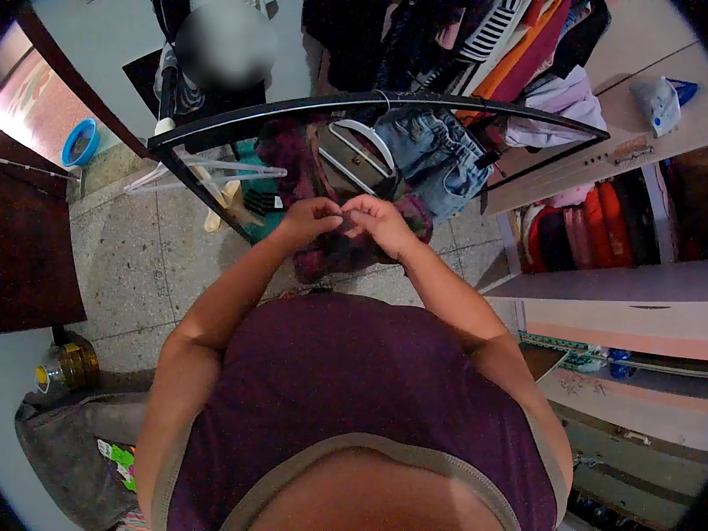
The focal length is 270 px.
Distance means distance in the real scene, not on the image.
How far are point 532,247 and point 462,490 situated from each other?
177.9 cm

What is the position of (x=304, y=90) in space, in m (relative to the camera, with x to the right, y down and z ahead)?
(-0.233, -0.839, 1.094)

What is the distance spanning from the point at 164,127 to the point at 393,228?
40.4cm

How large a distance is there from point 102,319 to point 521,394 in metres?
1.850

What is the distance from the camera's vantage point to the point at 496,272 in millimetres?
1702

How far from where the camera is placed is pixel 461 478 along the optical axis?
0.442 feet

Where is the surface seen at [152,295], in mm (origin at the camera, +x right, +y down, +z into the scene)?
(-1093, 162, 1176)

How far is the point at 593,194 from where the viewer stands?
1.064 m

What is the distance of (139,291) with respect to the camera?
1.145m

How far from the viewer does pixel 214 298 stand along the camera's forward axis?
349 mm

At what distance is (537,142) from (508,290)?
1.136 m

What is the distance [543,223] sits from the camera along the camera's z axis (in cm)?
142.3

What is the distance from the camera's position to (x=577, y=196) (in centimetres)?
108.9

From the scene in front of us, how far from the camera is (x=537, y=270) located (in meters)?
1.487

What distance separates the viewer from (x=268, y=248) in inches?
15.69

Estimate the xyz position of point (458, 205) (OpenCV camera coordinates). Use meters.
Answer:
(0.267, -0.154, 0.647)
